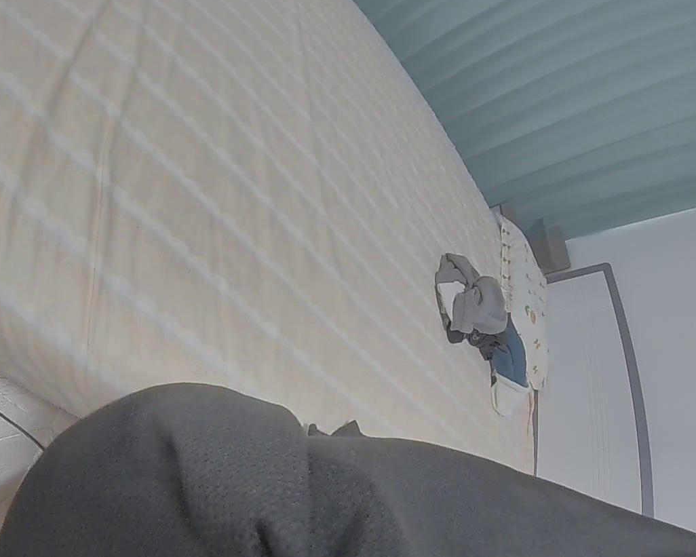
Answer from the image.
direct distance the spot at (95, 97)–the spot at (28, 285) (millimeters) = 226
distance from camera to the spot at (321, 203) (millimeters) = 574
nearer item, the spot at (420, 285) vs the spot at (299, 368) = spot at (299, 368)
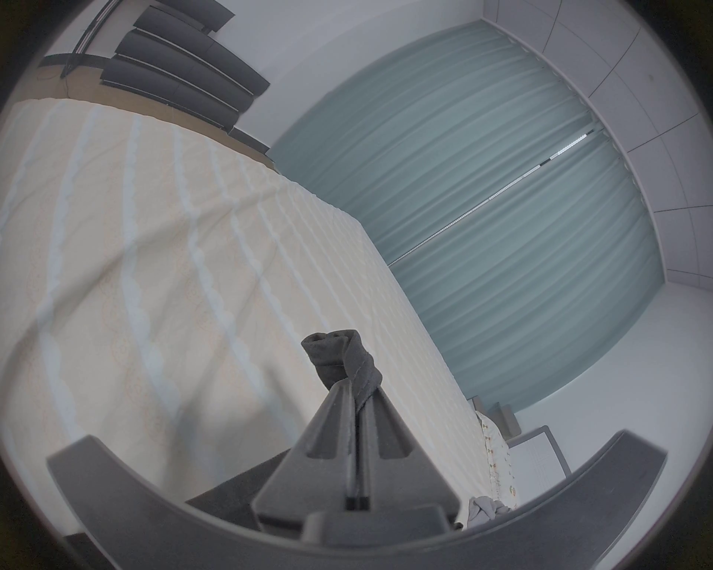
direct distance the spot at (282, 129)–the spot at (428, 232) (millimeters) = 1707
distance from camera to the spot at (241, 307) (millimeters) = 186
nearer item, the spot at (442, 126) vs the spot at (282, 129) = spot at (442, 126)
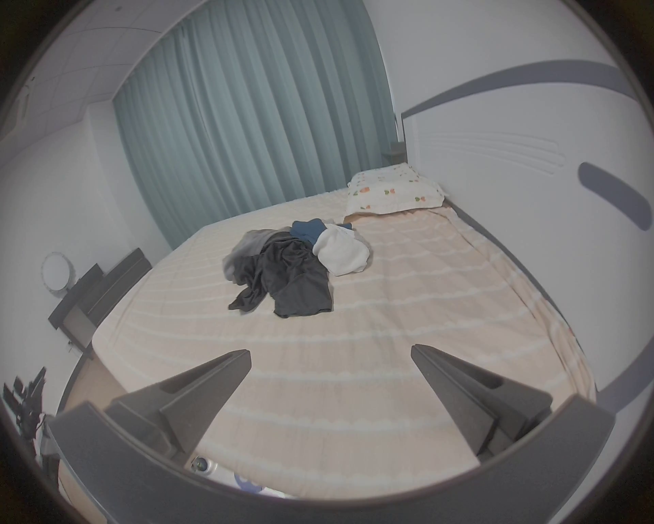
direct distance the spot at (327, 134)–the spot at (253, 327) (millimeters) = 1531
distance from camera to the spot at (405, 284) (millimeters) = 384
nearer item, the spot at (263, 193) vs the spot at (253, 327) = spot at (253, 327)
